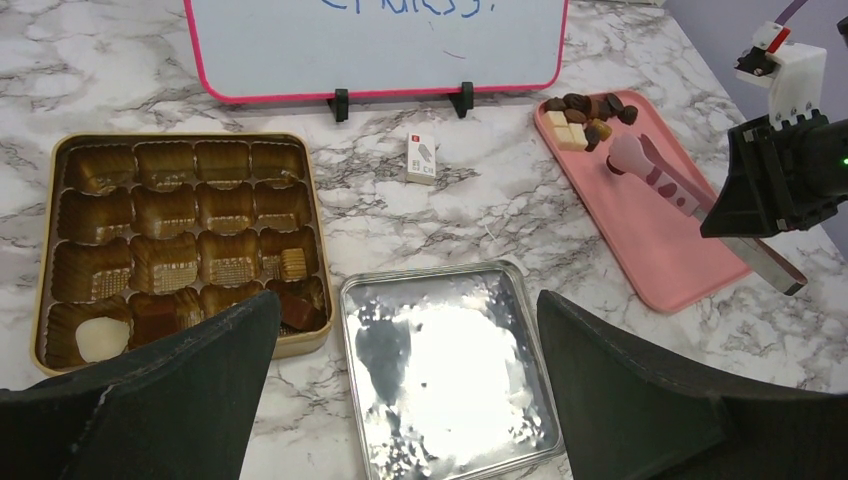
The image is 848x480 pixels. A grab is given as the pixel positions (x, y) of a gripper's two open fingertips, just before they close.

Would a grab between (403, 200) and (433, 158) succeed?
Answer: No

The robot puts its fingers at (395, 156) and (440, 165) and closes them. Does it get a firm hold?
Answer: Yes

